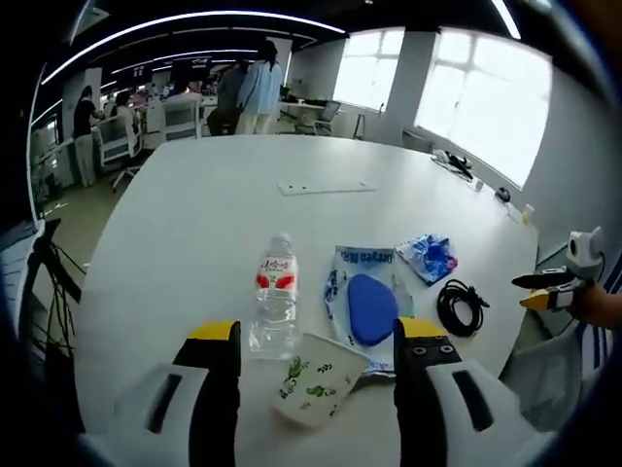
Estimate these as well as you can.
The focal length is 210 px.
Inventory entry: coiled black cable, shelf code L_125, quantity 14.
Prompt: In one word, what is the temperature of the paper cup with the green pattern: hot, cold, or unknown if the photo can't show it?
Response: Unknown

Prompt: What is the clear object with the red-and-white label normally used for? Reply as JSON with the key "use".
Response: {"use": "holding drinking water or another drink"}

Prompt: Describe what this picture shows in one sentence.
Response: A two-fingered gripper with yellow tips faces a white table holding a plastic bottle, a patterned cup, blue packaging, a blue object and a coiled black cable, with people standing in an office behind.

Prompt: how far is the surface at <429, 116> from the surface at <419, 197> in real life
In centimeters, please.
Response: About 255.8 cm.

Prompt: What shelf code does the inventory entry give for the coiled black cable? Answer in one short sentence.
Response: The shelf code is L_125.

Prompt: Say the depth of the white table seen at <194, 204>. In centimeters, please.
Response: About 38.6 cm.

